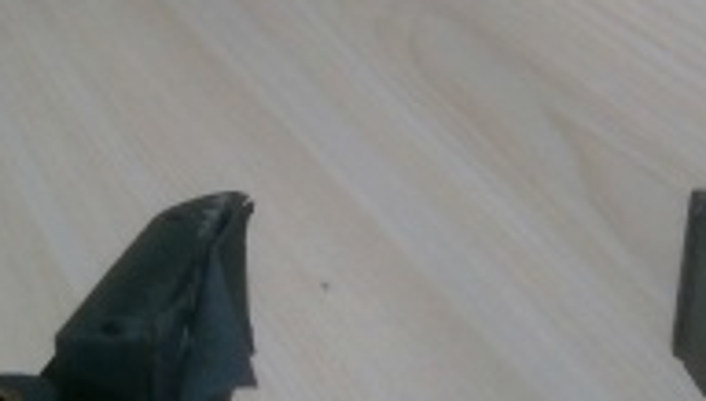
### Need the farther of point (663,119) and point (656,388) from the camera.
point (663,119)

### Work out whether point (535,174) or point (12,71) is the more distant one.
point (12,71)

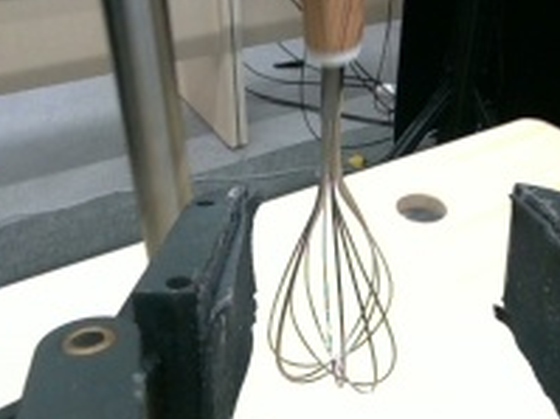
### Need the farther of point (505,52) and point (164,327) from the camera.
point (505,52)

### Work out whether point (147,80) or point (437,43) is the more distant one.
point (437,43)

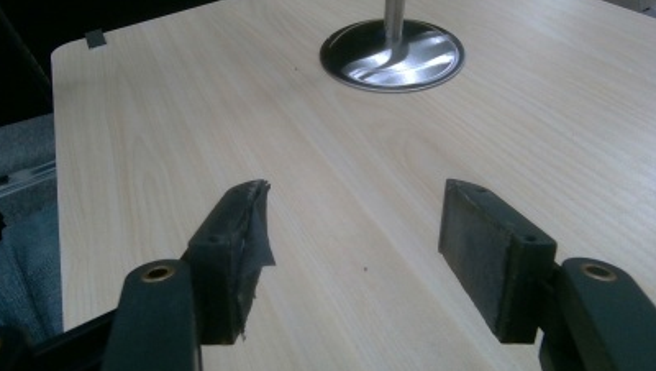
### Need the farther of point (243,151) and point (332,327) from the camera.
point (243,151)

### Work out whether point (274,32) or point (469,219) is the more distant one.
point (274,32)

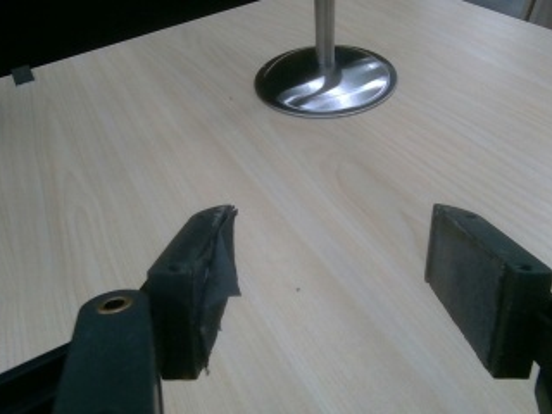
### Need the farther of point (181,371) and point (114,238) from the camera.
point (114,238)

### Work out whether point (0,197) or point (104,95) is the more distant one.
point (104,95)

